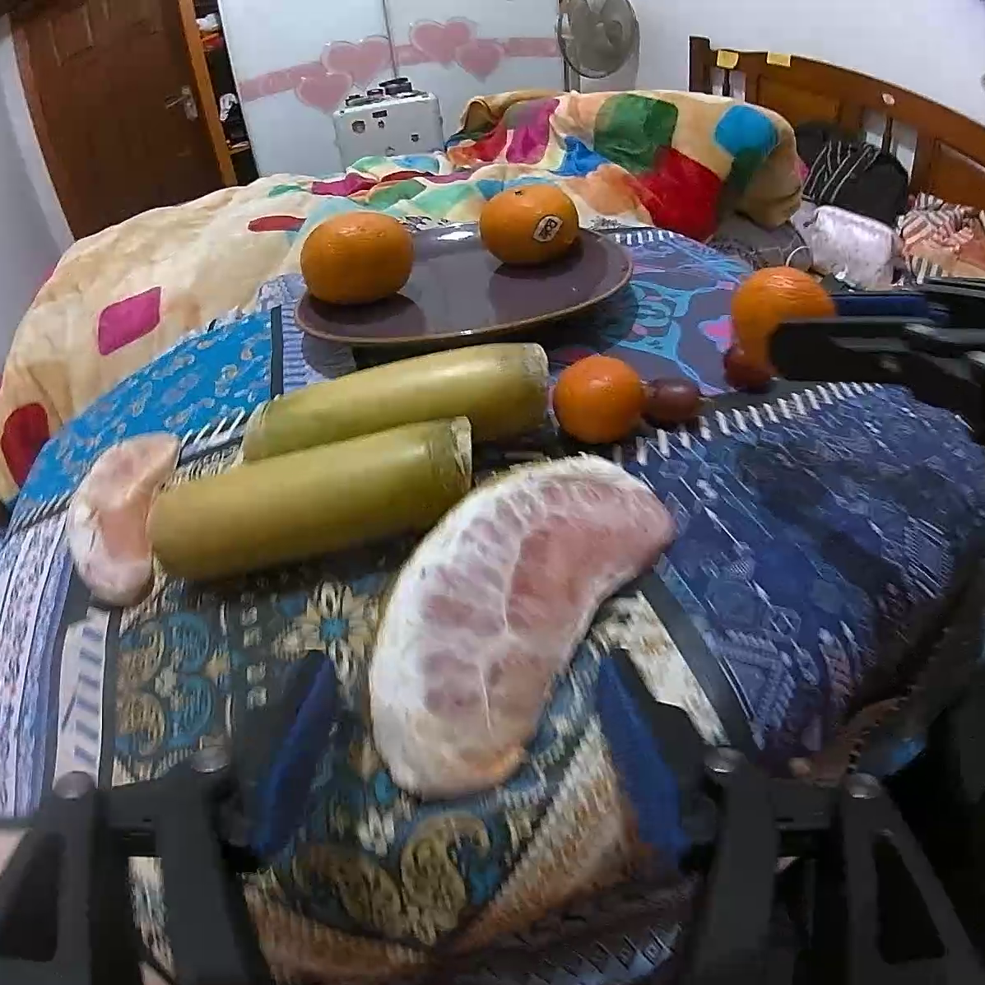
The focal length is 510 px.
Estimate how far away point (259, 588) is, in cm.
16.2
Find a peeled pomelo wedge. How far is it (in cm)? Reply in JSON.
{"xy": [509, 618], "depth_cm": 12.3}
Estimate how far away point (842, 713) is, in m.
0.110
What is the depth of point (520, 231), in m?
0.260
